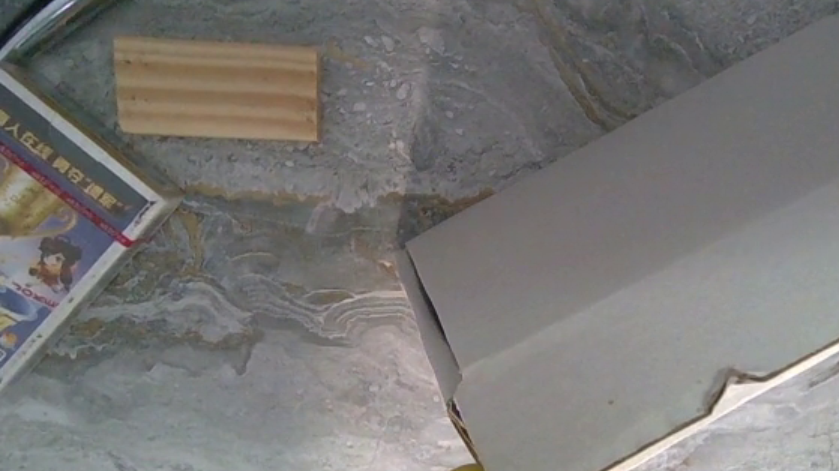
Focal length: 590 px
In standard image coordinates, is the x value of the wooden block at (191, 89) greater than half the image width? no
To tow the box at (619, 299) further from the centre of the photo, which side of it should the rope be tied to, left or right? right
